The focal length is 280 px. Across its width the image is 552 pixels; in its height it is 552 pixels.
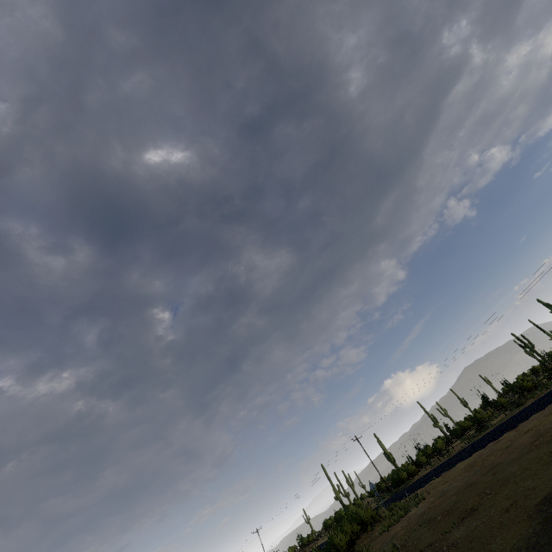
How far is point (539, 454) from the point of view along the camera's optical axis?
1246cm

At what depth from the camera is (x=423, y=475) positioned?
32.4 meters

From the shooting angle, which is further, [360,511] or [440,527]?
[360,511]

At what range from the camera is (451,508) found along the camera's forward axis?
14.3 m

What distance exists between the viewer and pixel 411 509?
792 inches

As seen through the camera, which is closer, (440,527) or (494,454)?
(440,527)

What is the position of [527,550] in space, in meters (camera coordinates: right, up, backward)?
(6.28, -6.86, -6.89)

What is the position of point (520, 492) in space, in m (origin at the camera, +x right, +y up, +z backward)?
(9.24, -8.16, -10.43)

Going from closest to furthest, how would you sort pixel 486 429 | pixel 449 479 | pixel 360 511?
pixel 449 479 < pixel 360 511 < pixel 486 429

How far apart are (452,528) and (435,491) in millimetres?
10747

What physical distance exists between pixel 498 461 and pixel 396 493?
25804mm

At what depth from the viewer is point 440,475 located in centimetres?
2378

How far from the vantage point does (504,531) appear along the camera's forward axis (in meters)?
8.69

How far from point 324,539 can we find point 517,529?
187 feet

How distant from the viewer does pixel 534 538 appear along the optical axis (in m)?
7.16

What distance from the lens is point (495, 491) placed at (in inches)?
485

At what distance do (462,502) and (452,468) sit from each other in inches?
467

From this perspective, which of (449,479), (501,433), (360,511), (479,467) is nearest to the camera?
(479,467)

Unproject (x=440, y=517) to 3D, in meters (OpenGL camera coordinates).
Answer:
(8.60, -12.67, -14.45)

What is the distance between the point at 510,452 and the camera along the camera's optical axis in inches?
627

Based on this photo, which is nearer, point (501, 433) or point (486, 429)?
point (501, 433)

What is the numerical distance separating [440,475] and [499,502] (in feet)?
53.3

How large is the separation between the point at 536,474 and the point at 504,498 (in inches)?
60.5
